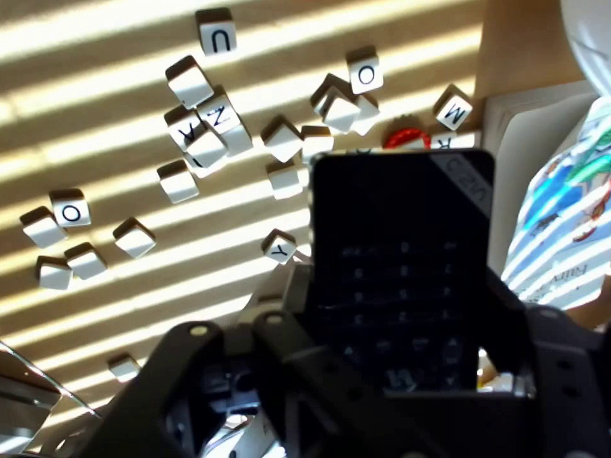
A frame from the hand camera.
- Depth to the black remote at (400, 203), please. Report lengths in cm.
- 13.9 cm
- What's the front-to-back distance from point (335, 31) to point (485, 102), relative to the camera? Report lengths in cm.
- 4.7 cm
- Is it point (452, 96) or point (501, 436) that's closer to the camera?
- point (501, 436)
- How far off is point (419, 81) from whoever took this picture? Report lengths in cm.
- 29.7 cm
